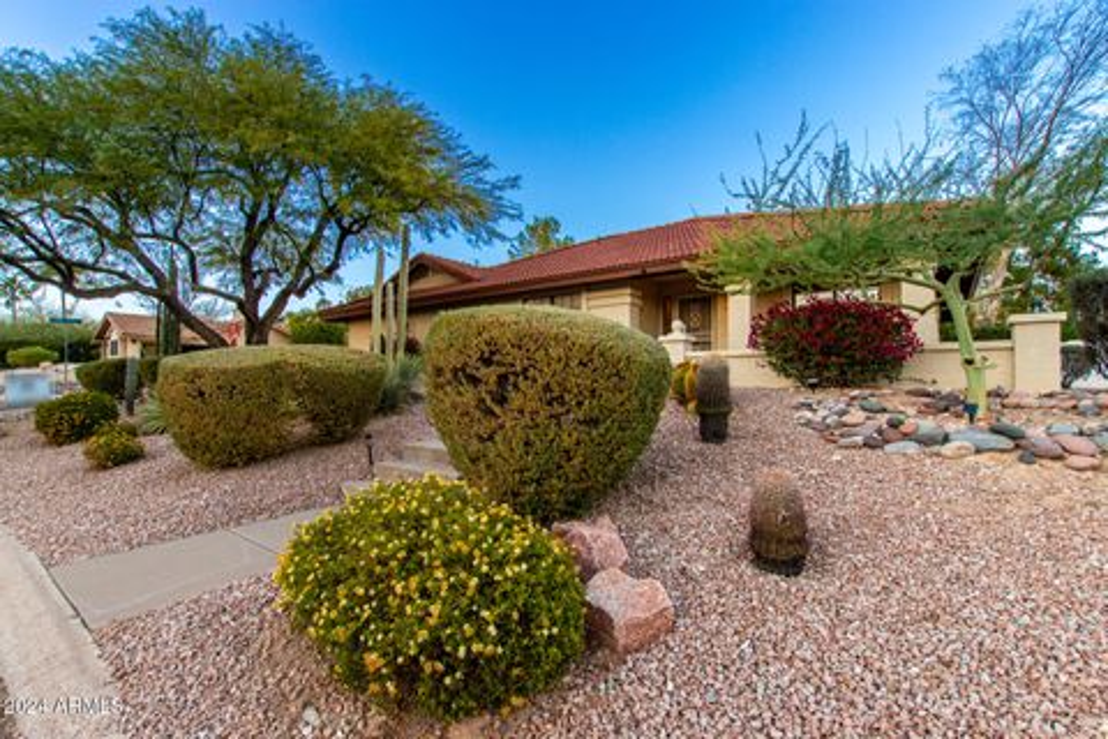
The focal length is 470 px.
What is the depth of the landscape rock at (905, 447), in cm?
457.8
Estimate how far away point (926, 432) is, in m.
4.684
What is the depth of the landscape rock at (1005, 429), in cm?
452.5
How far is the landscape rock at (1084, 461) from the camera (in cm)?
399.4
